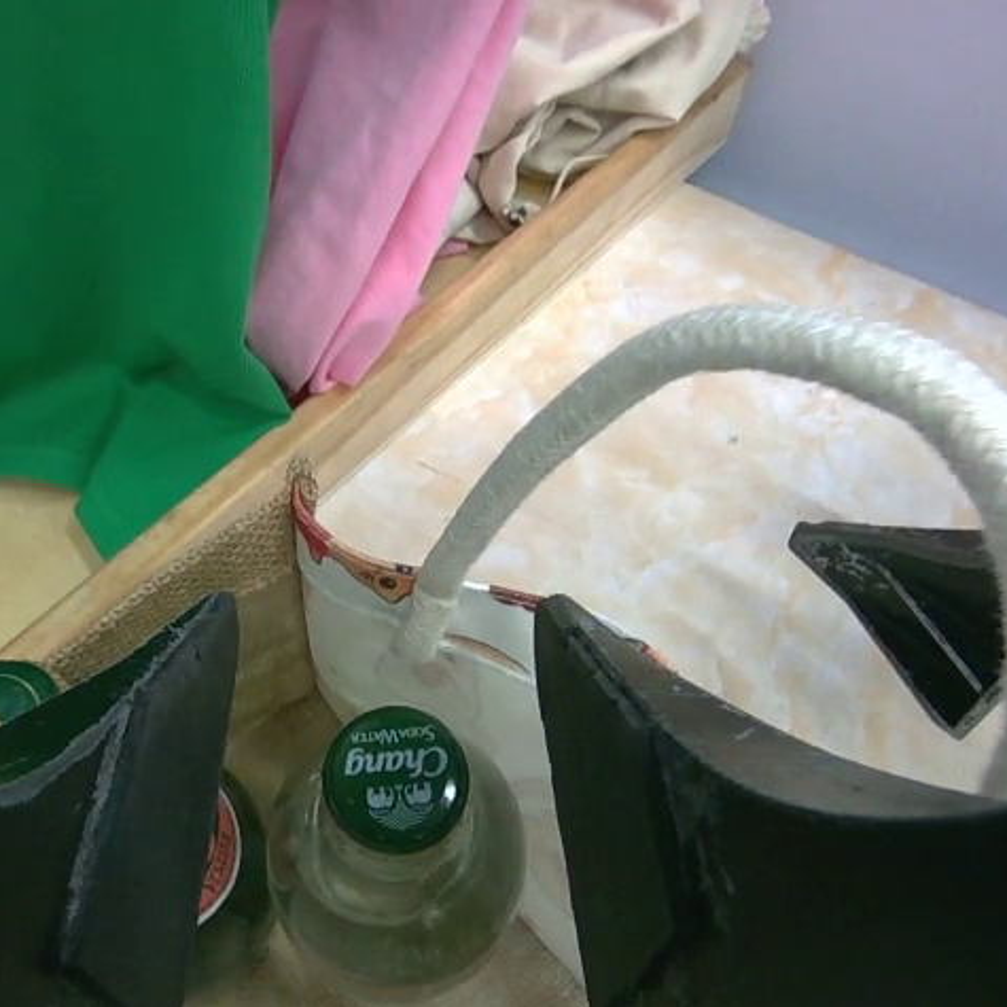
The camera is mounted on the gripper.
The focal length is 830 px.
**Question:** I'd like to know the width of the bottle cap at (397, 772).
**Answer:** roughly 2.6 cm

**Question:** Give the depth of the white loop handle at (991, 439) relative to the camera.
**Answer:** roughly 8.5 cm

